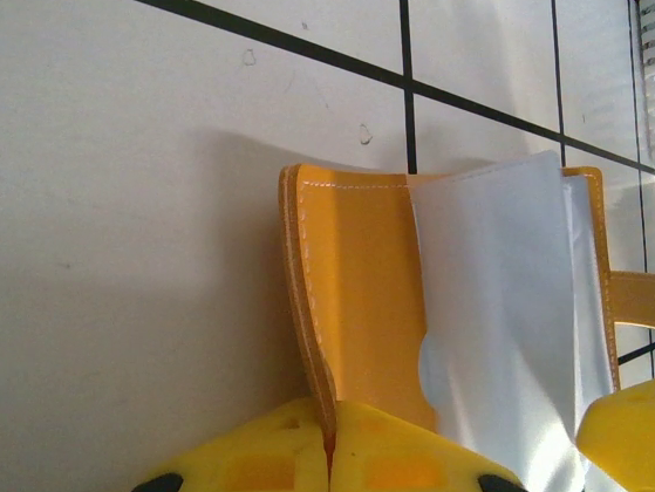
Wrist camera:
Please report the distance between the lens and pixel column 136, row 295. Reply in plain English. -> From the lens, pixel column 136, row 295 is about 7.8 centimetres away.
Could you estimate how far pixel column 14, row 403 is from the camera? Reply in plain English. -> In this image, the depth of pixel column 14, row 403 is roughly 6.5 centimetres.
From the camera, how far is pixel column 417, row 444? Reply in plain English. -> Relative to the camera, pixel column 417, row 444 sits at a depth of 7.3 centimetres.
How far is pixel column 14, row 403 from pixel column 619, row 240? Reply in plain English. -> From pixel column 14, row 403 to pixel column 619, row 240 it is 25.5 centimetres.
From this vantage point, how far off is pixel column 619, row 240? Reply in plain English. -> Pixel column 619, row 240 has a depth from the camera of 23.3 centimetres.
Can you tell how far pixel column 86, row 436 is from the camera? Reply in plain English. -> The scene depth at pixel column 86, row 436 is 7.1 centimetres.
